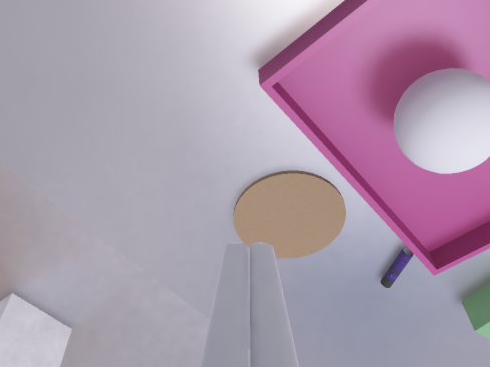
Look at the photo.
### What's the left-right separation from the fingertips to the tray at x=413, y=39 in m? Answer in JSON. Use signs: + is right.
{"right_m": 0.107}

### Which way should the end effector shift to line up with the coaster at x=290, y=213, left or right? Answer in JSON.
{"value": "right"}

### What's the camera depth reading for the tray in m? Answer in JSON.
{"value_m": 0.313}

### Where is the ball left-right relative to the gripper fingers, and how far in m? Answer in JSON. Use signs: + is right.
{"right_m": 0.118}

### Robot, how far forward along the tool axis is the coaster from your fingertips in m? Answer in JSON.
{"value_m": 0.206}

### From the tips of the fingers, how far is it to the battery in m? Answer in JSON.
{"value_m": 0.328}

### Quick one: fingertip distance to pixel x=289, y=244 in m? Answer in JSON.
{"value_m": 0.287}

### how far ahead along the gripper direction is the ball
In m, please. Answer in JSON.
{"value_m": 0.148}

